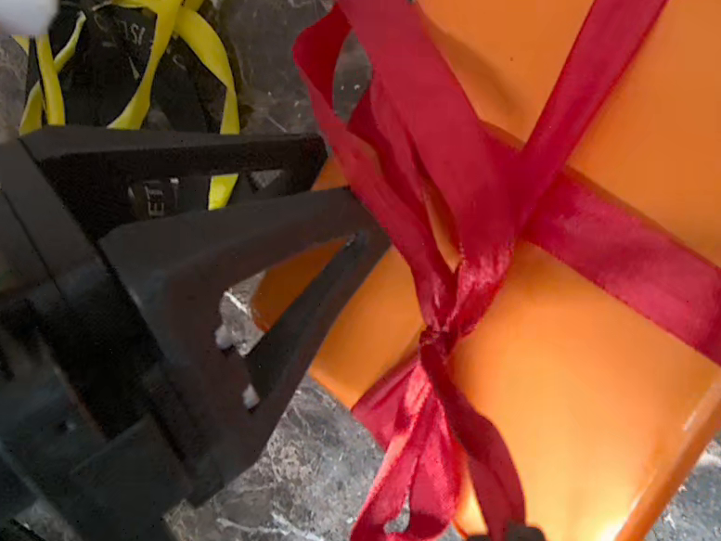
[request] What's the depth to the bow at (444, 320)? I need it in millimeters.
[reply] 172
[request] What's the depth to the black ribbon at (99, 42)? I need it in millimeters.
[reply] 402
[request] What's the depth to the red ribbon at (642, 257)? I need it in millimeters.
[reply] 150
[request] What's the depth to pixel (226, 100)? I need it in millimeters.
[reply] 379
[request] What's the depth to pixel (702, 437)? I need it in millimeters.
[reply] 145
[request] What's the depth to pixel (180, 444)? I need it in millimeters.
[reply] 156
